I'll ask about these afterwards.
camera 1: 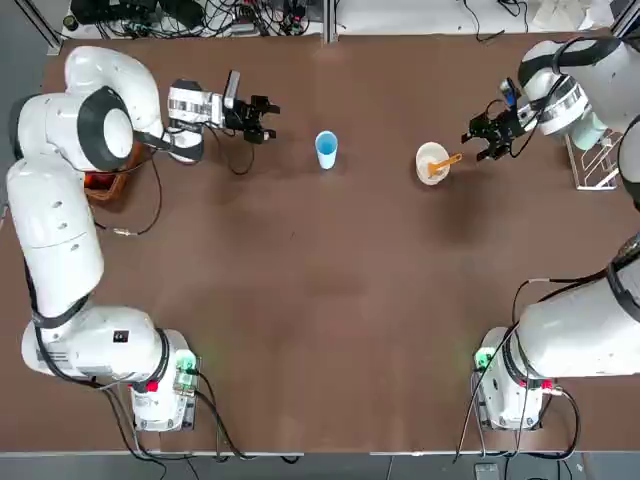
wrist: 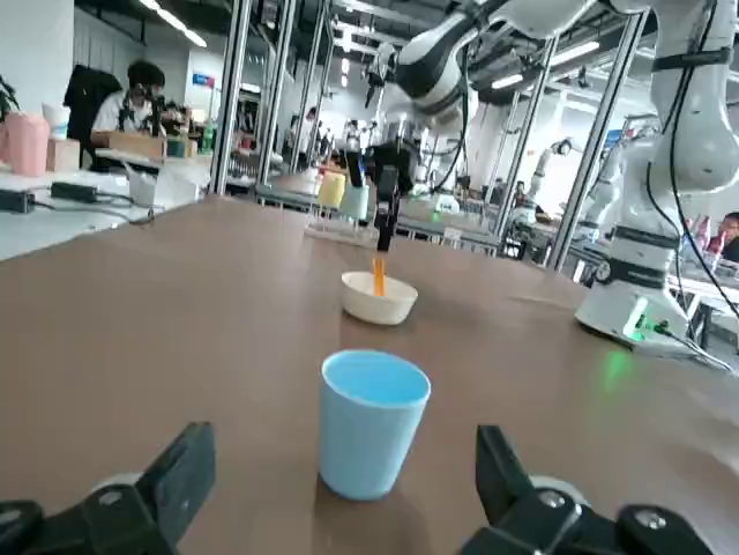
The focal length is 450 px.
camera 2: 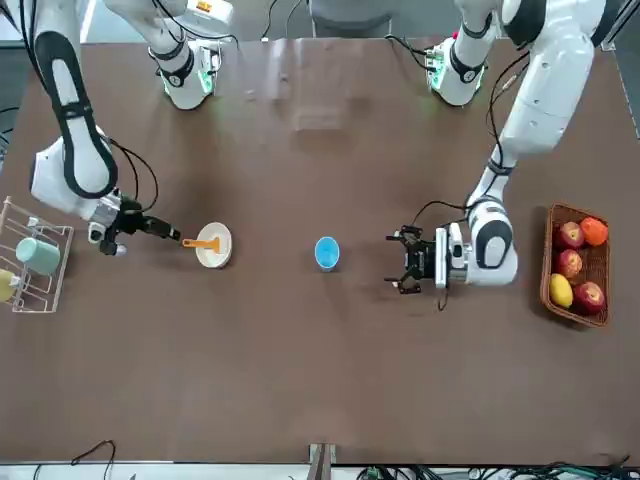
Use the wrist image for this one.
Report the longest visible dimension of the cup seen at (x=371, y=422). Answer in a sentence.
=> I make the cup seen at (x=371, y=422) about 10.5 cm.
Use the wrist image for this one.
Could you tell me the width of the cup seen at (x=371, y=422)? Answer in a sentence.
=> I'd estimate 6.8 cm.
